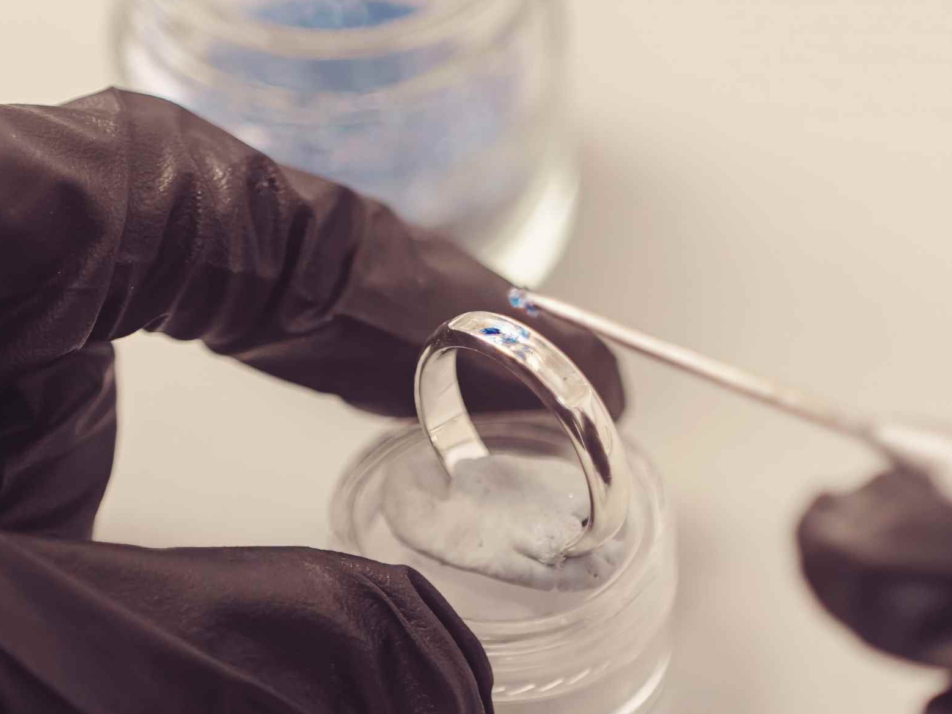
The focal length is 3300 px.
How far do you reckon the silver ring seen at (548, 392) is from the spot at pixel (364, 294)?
~2.0 cm.

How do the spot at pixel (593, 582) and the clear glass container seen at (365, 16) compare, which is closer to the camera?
The spot at pixel (593, 582).

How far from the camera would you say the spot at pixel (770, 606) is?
~26.8 cm.

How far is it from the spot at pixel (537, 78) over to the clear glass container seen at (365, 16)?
~1.7 cm.

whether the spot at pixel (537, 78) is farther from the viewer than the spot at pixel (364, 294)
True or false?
True.

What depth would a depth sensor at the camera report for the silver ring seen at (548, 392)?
~23.9 cm.

